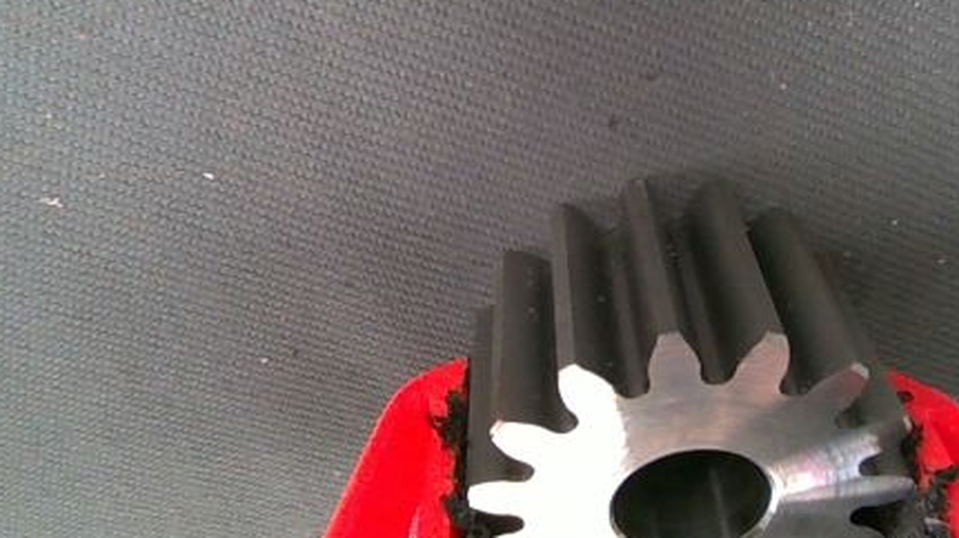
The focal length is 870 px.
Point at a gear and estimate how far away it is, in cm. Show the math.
Location: (688, 412)
Endpoints: (469, 480), (864, 343)
Size in the image = sqrt((864 - 469)^2 + (480 - 343)^2) = 418 px
True size: about 3.7 cm
Depth = focal length * true size / size in the image = 870 * 3.7 / 418 = 7.7 cm
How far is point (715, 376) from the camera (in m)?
0.072
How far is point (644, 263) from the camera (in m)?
0.078
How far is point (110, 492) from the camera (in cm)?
10.7
